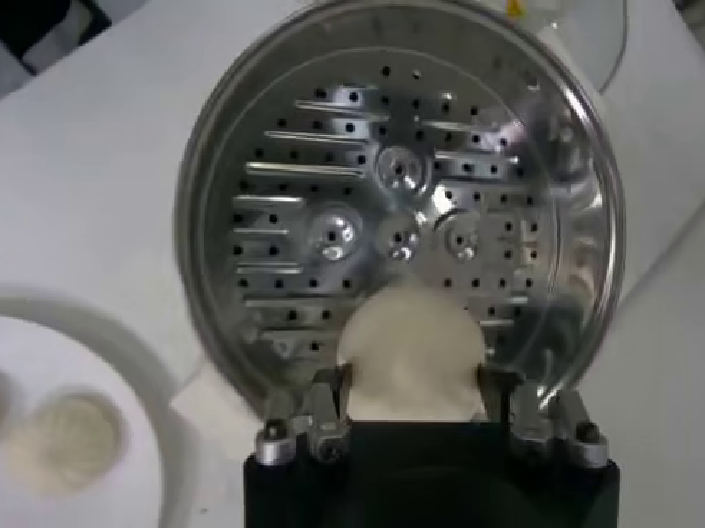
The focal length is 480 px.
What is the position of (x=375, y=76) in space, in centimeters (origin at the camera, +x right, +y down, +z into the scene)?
(1.8, -14.1, 36.0)

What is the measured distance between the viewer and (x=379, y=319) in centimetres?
24.3

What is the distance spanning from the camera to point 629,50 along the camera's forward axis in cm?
62.8

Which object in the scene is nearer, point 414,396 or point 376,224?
point 414,396

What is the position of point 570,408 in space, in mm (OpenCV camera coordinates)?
(79, 52, 165)

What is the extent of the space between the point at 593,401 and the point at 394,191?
393 mm

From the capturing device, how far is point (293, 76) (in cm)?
34.3

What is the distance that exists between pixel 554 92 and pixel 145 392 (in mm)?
439

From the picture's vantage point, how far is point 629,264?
622 millimetres

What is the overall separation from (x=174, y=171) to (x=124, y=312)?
0.142 metres

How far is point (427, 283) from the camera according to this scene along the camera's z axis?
373 mm

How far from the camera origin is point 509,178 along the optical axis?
386 millimetres

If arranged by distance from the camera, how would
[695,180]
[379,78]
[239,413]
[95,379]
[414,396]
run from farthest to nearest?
[695,180] → [95,379] → [379,78] → [239,413] → [414,396]

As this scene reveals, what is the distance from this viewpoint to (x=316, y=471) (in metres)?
0.143

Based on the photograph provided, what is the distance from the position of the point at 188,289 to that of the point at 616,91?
0.625 m

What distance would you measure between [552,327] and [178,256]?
27.3cm

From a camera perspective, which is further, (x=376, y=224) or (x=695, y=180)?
(x=695, y=180)

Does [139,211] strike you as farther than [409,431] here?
Yes

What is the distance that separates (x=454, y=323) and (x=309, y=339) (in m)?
0.148

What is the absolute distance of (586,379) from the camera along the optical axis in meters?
0.556

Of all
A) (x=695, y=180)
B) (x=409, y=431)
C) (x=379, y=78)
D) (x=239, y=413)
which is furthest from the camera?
(x=695, y=180)

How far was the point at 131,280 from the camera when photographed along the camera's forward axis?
0.467 metres

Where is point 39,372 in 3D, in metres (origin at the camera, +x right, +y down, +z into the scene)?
(-0.272, 0.095, 0.436)
